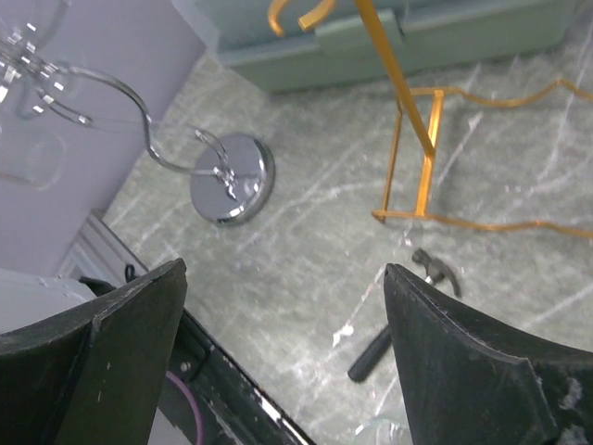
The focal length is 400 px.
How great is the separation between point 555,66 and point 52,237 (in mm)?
822

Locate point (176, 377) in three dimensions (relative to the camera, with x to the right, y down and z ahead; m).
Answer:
(-0.166, 0.215, 0.556)

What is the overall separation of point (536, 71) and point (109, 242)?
0.697 metres

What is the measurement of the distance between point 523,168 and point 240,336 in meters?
0.405

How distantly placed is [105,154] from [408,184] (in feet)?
1.793

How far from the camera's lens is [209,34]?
50.4 centimetres

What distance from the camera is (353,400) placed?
1.502ft

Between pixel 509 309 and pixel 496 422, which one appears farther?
pixel 509 309

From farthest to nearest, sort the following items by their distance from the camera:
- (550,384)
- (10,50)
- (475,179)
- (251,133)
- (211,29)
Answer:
(251,133), (211,29), (475,179), (10,50), (550,384)

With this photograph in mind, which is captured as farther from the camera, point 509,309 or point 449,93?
point 449,93

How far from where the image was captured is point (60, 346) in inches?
2.89

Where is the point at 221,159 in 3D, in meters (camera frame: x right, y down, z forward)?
(-0.113, -0.094, 0.607)

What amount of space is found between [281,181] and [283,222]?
6.3 cm

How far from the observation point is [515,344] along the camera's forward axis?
0.245ft

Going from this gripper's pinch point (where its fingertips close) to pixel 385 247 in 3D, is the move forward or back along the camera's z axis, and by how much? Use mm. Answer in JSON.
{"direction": "forward", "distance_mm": 335}

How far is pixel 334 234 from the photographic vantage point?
52.0 cm

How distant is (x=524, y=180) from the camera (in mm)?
431

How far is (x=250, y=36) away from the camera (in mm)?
493

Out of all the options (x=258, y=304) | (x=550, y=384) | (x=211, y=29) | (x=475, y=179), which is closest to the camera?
(x=550, y=384)

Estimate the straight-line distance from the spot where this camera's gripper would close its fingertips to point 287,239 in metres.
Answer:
0.403

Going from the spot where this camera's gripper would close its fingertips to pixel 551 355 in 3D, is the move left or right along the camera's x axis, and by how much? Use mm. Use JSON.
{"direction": "right", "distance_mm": 48}

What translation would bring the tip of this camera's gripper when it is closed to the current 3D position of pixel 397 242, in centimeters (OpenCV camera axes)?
(12.5, 0.6, 33.0)

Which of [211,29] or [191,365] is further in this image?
[191,365]

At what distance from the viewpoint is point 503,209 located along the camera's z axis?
0.434 metres

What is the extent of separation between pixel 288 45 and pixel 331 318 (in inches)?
13.22

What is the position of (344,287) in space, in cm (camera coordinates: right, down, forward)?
(5.9, 8.0, 49.7)

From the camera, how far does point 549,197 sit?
0.416 metres
